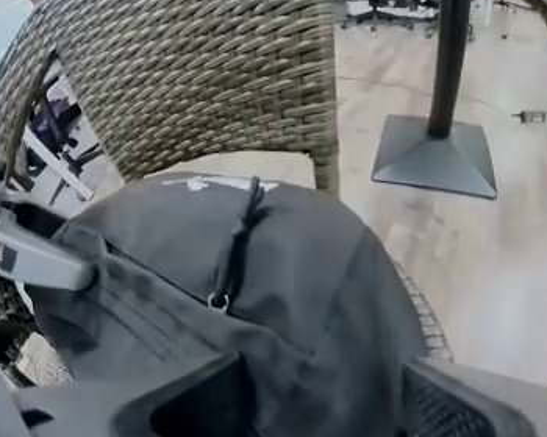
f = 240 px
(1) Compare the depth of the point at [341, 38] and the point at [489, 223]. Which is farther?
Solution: the point at [341, 38]
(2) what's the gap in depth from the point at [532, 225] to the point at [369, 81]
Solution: approximately 0.729 m
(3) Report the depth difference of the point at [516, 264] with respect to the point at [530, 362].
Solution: approximately 0.135 m
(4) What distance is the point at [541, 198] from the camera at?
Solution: approximately 0.473 m
